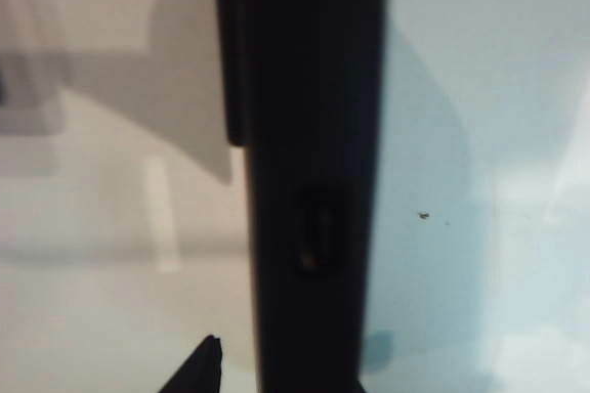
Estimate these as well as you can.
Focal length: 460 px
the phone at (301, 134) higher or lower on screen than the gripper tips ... higher
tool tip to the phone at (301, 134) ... 54 millimeters
